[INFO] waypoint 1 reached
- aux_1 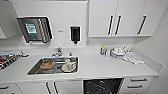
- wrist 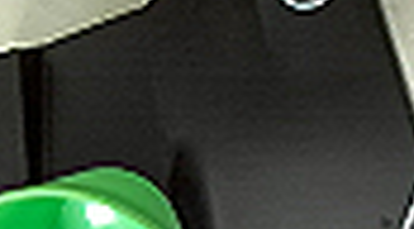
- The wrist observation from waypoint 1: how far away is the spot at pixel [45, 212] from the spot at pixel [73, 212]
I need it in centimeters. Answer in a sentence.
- A straight line from the spot at pixel [73, 212] to the spot at pixel [45, 212] would be 1.3 centimeters long.
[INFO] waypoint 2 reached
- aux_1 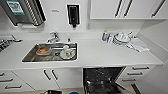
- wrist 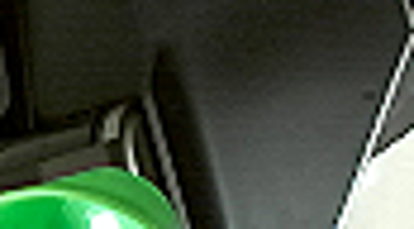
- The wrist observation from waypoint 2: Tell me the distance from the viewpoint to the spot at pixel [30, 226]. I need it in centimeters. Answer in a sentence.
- From the look of it, the spot at pixel [30, 226] is 16.5 centimeters from the camera.
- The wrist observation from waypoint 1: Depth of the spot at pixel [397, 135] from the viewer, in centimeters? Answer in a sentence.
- The photo places the spot at pixel [397, 135] at a depth of 40.5 centimeters.
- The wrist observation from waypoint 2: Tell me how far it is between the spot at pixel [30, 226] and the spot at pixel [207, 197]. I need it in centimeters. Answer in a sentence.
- The real-world distance between the spot at pixel [30, 226] and the spot at pixel [207, 197] is approximately 26.5 centimeters.
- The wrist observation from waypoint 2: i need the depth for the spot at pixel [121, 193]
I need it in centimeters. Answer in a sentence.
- Seen from the camera, the spot at pixel [121, 193] lies at a depth of 15.1 centimeters.
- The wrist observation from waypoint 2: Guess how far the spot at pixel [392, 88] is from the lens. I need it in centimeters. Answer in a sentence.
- The photo places the spot at pixel [392, 88] at a depth of 38.8 centimeters.
